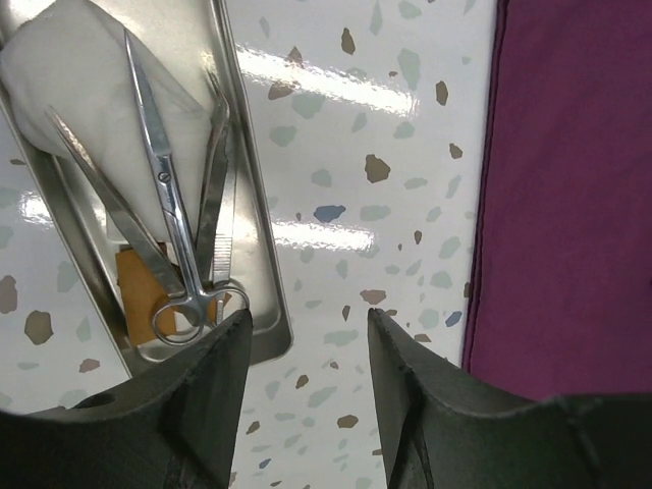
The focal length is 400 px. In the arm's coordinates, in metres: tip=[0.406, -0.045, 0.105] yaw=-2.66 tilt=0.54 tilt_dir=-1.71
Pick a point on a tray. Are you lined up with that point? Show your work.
Tray: at (186, 33)
Spot straight below the gripper: (264, 231)
Gap right in the picture ≈ -0.029 m
Gap up in the picture ≈ 0.100 m
Picture right, in the arm's axes = (cos(yaw), sin(yaw)) = (cos(-2.66), sin(-2.66)) = (-0.886, -0.463)
Picture up, in the arm's axes = (-sin(yaw), cos(yaw)) = (0.463, -0.886)
Move = gap right × picture right + gap up × picture up = -0.029 × (-0.886, -0.463) + 0.100 × (0.463, -0.886) = (0.072, -0.075) m
New position = tip + move = (0.406, -0.045) + (0.072, -0.075) = (0.478, -0.120) m
Length of the move = √(0.072² + (-0.075)²) = 0.104 m
Lined up (within 0.02 m)? 0.104 ≥ 0.02, so no
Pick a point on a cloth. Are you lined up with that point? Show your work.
Cloth: at (64, 60)
Spot straight below the gripper: (264, 231)
Gap right in the picture ≈ -0.076 m
Gap up in the picture ≈ 0.087 m
Picture right, in the arm's axes = (cos(yaw), sin(yaw)) = (cos(-2.66), sin(-2.66)) = (-0.886, -0.463)
Picture up, in the arm's axes = (-sin(yaw), cos(yaw)) = (0.463, -0.886)
Move = gap right × picture right + gap up × picture up = -0.076 × (-0.886, -0.463) + 0.087 × (0.463, -0.886) = (0.108, -0.042) m
New position = tip + move = (0.406, -0.045) + (0.108, -0.042) = (0.514, -0.087) m
Length of the move = √(0.108² + (-0.042)²) = 0.116 m
Lined up (within 0.02 m)? 0.116 ≥ 0.02, so no
